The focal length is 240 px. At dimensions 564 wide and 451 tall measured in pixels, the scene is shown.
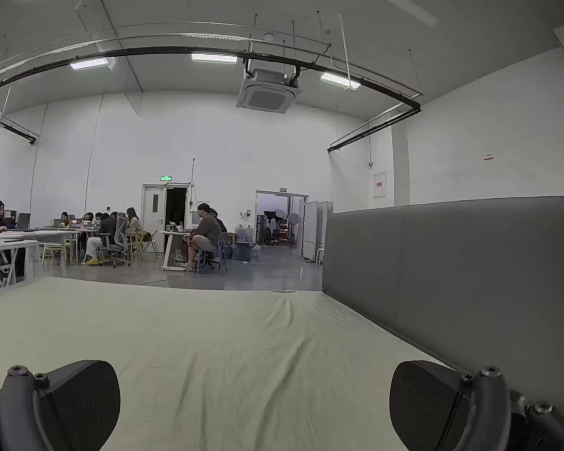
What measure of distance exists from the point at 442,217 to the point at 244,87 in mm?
4008

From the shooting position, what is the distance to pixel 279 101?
421.2 centimetres

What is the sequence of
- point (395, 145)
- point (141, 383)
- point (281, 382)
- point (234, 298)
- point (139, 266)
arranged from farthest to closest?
point (395, 145)
point (139, 266)
point (234, 298)
point (281, 382)
point (141, 383)

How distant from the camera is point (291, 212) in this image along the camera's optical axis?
850.4 centimetres

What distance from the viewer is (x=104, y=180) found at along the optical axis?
5.929 meters

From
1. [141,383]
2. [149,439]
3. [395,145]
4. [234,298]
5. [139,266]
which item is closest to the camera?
[149,439]

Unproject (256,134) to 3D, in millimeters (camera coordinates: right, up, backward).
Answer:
(-754, 2970, -7441)

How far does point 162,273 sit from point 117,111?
5.930m

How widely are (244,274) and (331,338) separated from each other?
13.183ft

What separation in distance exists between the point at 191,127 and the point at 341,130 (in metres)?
5.231

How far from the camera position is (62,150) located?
5363 millimetres

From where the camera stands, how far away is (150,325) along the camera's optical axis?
76.4 cm

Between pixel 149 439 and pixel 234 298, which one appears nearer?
pixel 149 439

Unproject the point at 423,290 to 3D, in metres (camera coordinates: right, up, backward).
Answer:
(0.493, -0.210, -0.725)

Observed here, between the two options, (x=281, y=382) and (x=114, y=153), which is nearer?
(x=281, y=382)

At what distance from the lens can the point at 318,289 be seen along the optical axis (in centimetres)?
395.9

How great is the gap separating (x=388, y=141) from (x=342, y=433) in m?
8.778

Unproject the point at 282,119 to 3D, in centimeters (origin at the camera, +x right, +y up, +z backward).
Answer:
(9.2, 358.1, -769.7)

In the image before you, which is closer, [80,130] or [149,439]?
[149,439]

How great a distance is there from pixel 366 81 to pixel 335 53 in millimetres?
1719

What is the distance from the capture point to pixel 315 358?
667 mm

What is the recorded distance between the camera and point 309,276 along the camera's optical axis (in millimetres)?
4983

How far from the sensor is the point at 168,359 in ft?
1.842
